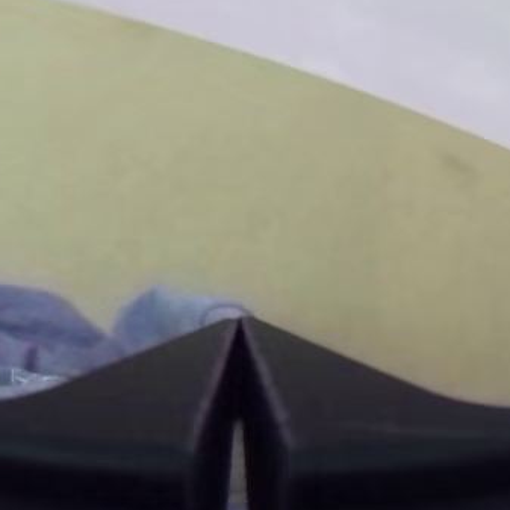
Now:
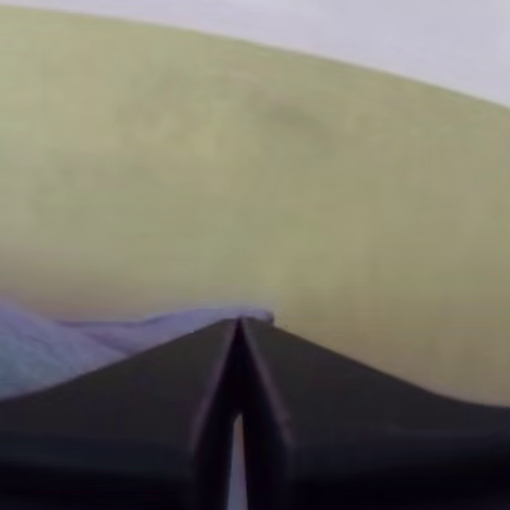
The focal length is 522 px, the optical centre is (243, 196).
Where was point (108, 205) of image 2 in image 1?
[373, 194]
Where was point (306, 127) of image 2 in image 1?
[463, 170]
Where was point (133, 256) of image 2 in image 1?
[387, 220]
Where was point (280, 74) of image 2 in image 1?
[451, 141]
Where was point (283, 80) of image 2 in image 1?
[453, 144]
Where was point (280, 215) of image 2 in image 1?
[451, 211]
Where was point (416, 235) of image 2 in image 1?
[509, 229]
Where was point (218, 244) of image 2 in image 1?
[424, 220]
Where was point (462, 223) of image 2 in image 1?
out of view
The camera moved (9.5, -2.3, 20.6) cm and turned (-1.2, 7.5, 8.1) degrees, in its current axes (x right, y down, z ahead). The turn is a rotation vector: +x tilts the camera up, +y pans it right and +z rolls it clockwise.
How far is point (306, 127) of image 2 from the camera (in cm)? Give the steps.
In image 1: (463, 170)
Lens distortion: too large to triangulate
Estimated depth ≈ 20.8 cm
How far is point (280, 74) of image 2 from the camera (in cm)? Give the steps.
In image 1: (451, 141)
Lens distortion: too large to triangulate
Estimated depth ≈ 22.1 cm
